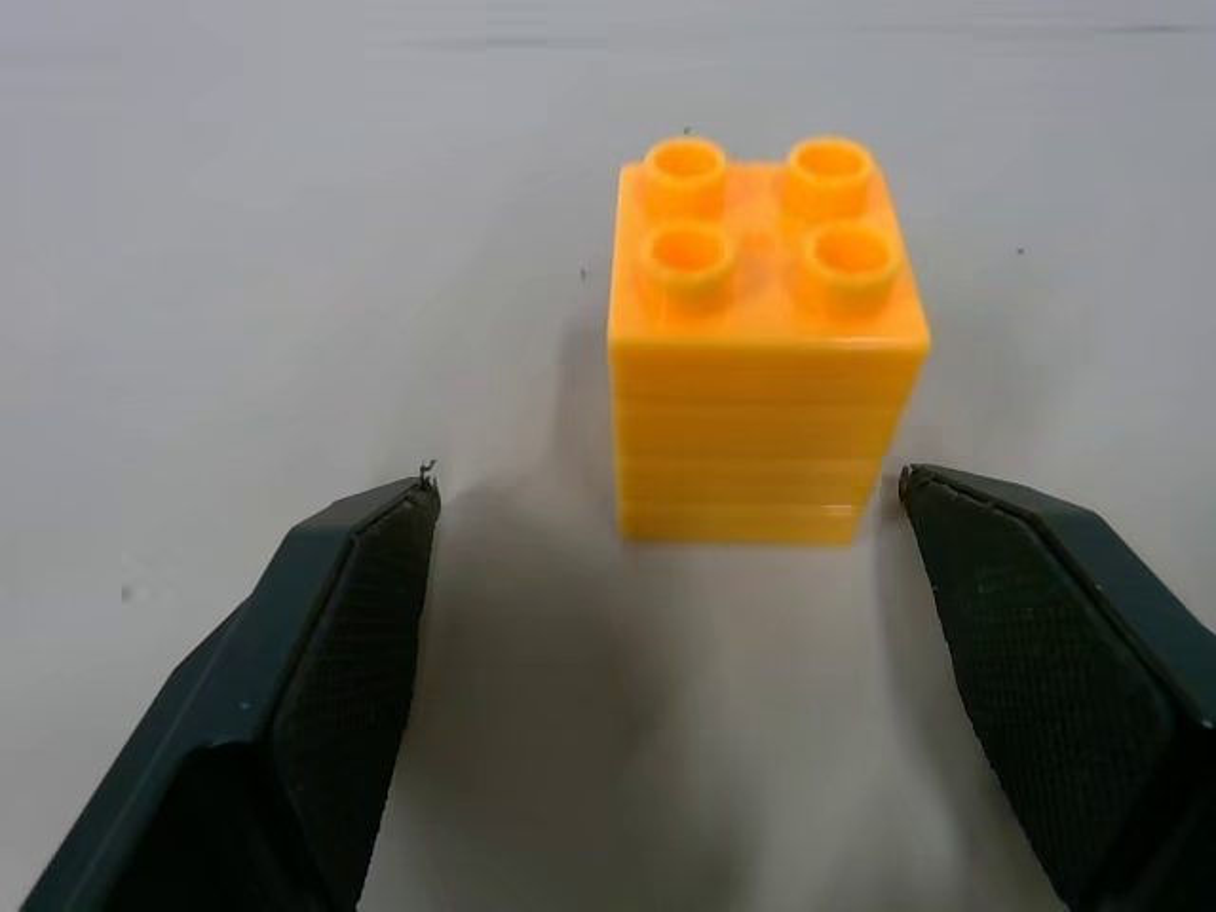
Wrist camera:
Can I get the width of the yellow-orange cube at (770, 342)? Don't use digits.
Three centimetres.

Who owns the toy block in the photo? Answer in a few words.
Can't tell from the photo

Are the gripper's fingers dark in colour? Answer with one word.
Yes

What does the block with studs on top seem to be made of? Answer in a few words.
Shiny plastic

